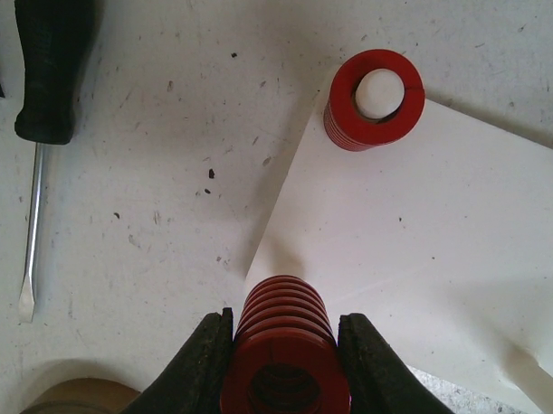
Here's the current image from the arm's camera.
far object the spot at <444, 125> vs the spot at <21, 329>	The spot at <21, 329>
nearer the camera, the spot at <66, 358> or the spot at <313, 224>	The spot at <313, 224>
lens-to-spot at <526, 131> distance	16 cm
